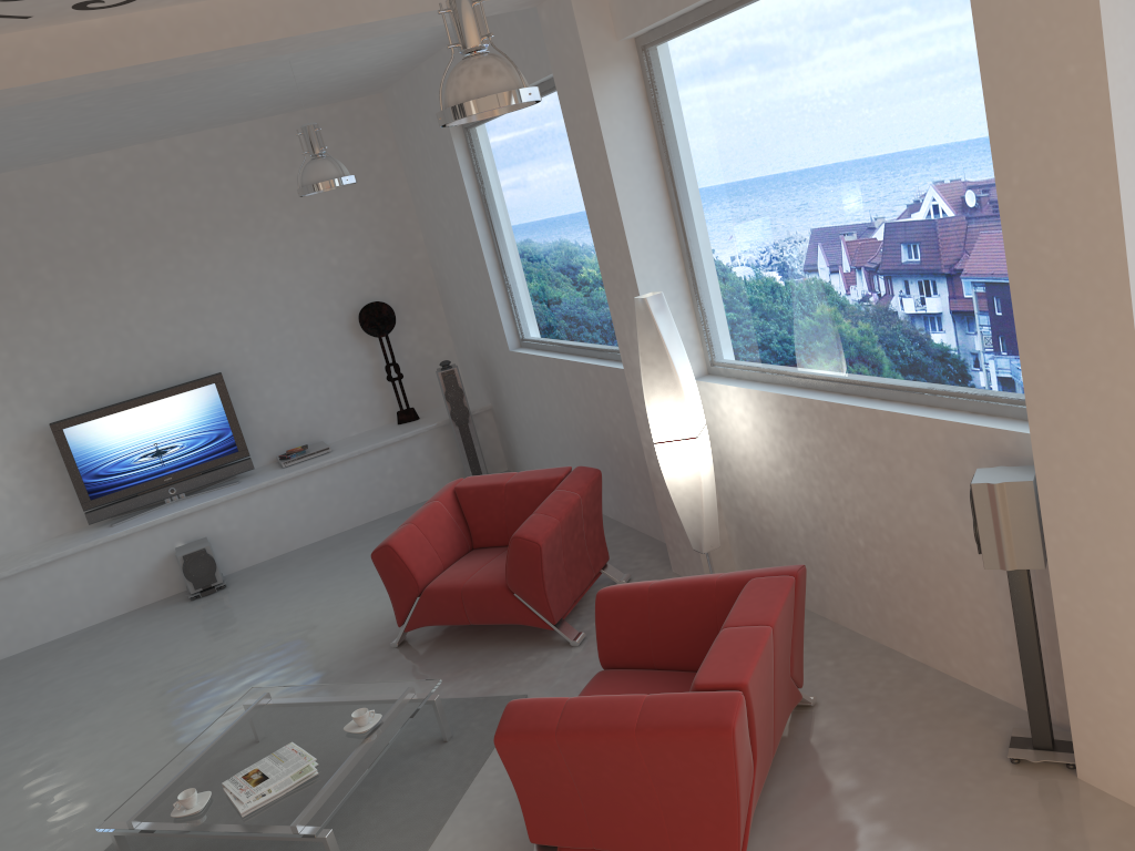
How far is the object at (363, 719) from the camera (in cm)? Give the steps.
Endpoints: (343, 729), (382, 715)
Real size ≈ 18.9 cm
Size in the image = sqrt((382 - 343)^2 + (729 - 715)^2) = 41 px
Focal length ≈ 980 px
Depth = focal length * real size / size in the image = 980 * 18.9 / 41 = 451.8 cm
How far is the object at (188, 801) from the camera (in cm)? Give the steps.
Endpoints: (170, 816), (211, 792)
Real size ≈ 20.0 cm
Size in the image = sqrt((211 - 170)^2 + (816 - 792)^2) = 48 px
Depth = focal length * real size / size in the image = 980 * 20.0 / 48 = 408.3 cm
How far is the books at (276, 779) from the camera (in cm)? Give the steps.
Endpoints: (232, 803), (313, 756)
Real size ≈ 40.4 cm
Size in the image = sqrt((313 - 232)^2 + (803 - 756)^2) = 94 px
Depth = focal length * real size / size in the image = 980 * 40.4 / 94 = 421.2 cm
